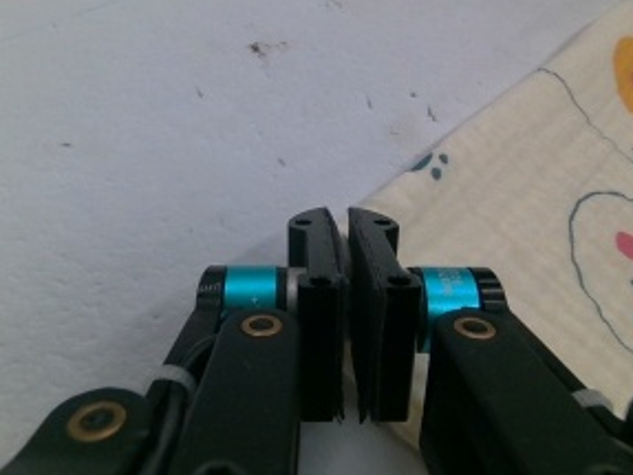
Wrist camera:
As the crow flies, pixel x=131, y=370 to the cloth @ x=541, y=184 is 12.2 centimeters.
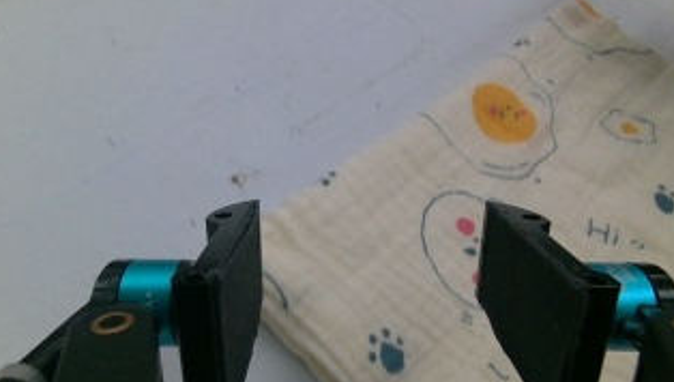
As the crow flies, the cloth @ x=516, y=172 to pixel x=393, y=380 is 12.1 centimeters.
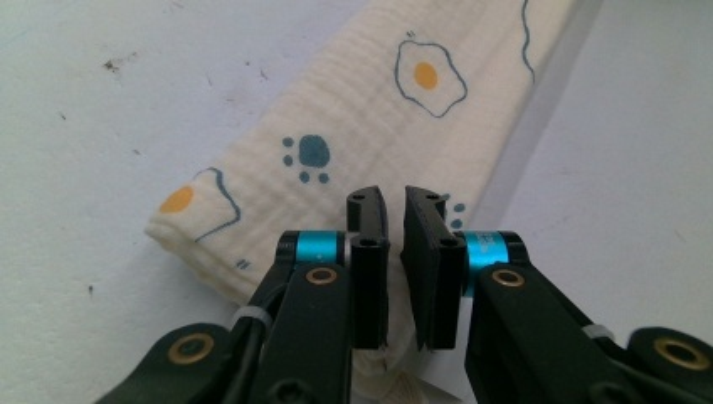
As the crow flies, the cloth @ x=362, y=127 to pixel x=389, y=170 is 2.0 centimeters.
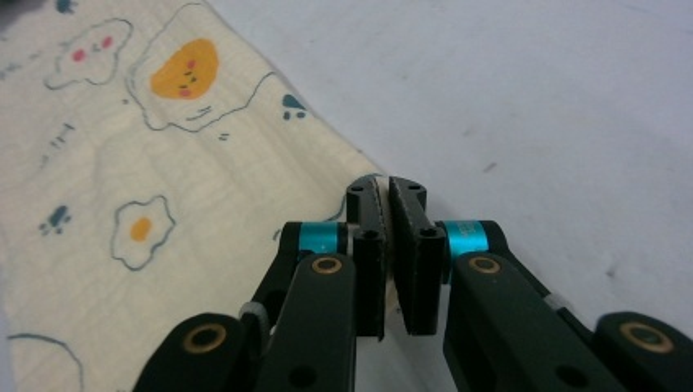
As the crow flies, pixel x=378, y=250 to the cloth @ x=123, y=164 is 14.0 centimeters.
